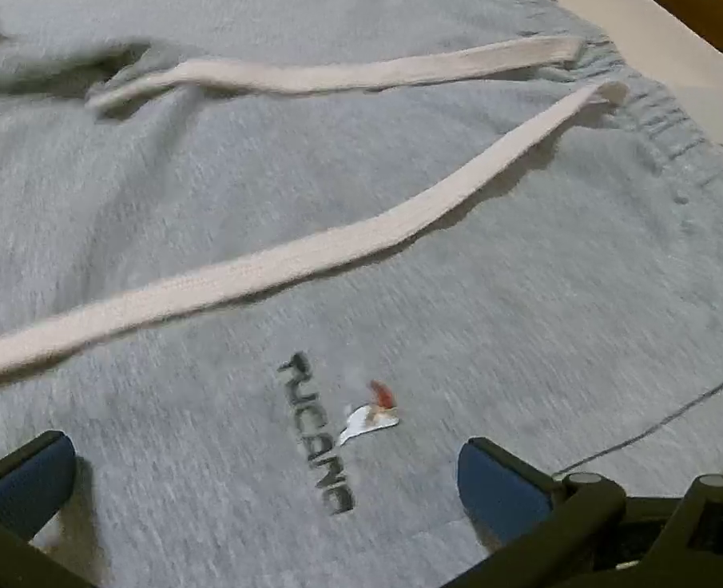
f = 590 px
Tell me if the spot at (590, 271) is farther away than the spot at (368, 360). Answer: yes
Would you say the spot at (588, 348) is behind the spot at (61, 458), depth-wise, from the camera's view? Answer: yes
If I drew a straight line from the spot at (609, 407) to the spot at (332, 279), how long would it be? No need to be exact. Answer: That's roughly 0.10 m.
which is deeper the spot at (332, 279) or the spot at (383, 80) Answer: It's the spot at (383, 80).
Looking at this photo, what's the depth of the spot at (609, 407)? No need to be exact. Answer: Looks like 0.17 m.
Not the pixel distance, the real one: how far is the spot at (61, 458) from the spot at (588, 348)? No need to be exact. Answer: 0.16 m
